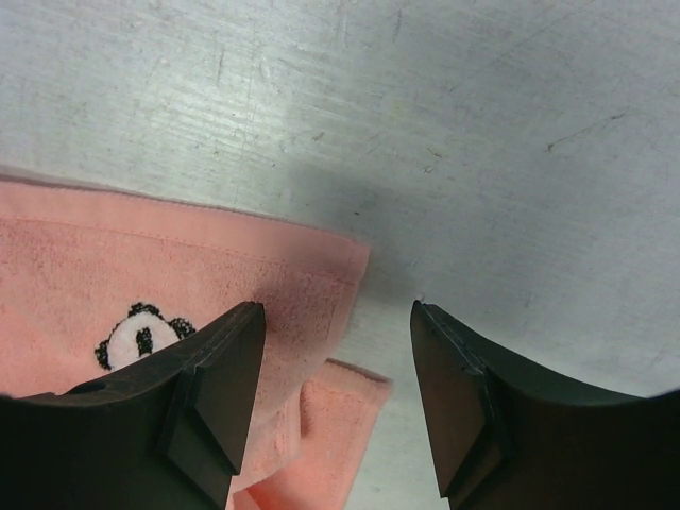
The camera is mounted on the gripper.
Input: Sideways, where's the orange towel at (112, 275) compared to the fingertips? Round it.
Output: left 9 cm
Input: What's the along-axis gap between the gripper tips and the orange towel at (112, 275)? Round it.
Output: 2 cm
